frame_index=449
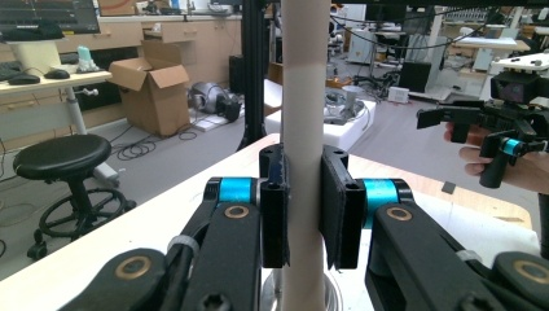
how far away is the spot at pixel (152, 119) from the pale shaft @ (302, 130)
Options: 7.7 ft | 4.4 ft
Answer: 7.7 ft
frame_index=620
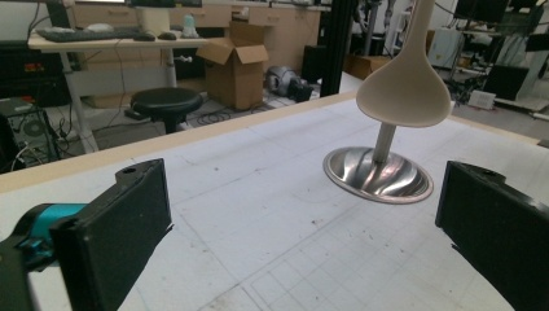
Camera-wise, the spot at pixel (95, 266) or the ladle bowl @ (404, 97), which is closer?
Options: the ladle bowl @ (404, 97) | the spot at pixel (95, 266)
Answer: the spot at pixel (95, 266)
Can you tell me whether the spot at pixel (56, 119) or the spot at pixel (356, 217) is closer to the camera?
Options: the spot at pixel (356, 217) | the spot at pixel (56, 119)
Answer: the spot at pixel (356, 217)
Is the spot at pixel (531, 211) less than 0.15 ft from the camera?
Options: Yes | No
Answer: No
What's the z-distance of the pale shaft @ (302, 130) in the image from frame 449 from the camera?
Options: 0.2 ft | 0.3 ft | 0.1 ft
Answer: 0.3 ft
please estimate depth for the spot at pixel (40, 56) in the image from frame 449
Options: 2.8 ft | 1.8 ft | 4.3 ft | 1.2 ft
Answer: 4.3 ft
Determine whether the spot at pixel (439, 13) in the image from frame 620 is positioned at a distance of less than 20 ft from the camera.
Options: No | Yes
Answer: Yes
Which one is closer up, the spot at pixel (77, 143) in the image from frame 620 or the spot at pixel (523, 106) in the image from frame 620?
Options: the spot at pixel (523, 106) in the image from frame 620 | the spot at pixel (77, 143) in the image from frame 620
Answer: the spot at pixel (77, 143) in the image from frame 620
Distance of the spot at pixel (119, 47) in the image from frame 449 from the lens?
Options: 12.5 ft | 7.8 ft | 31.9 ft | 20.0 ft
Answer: 7.8 ft
